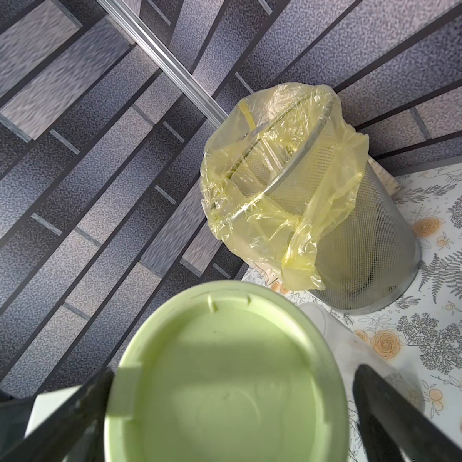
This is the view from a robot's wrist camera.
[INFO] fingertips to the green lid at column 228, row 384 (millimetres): 3
